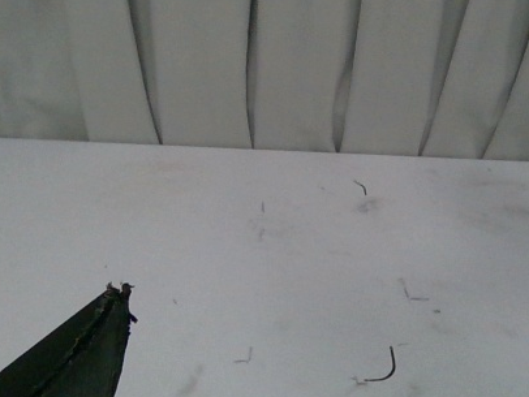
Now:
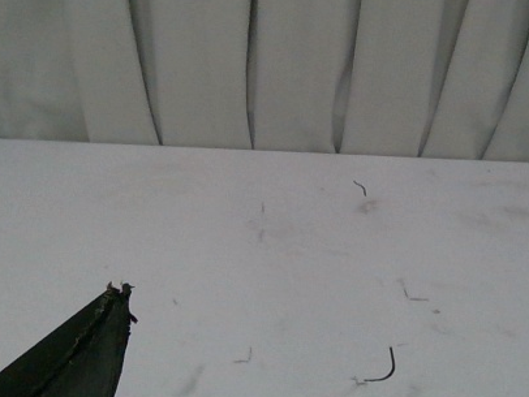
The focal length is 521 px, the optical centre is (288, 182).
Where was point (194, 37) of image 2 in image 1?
[194, 36]
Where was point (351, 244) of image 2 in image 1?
[351, 243]
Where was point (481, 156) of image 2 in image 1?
[482, 155]
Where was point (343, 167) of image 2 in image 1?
[343, 166]
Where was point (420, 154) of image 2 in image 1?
[420, 153]
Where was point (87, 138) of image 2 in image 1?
[87, 137]
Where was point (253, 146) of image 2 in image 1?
[253, 145]
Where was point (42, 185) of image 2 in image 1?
[42, 184]
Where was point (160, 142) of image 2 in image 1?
[160, 141]
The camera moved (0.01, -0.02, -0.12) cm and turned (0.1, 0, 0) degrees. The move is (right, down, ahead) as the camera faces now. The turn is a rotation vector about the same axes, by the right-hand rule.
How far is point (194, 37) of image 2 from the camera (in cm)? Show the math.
Same point in image 1: (194, 36)
Lens distortion: small
Without the rotation = (194, 36) rotated by (-0.1, 0, 0) degrees = (194, 37)
Parallax in x = 194 − 194 = 0 px, too small to triangulate
Estimated depth ≈ 60.4 cm
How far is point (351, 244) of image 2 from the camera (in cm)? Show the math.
Same point in image 1: (351, 243)
Lens distortion: small
Without the rotation = (351, 243) rotated by (-0.1, 0, 0) degrees = (351, 244)
Parallax in x = 351 − 351 = 0 px, too small to triangulate
Estimated depth ≈ 54.2 cm
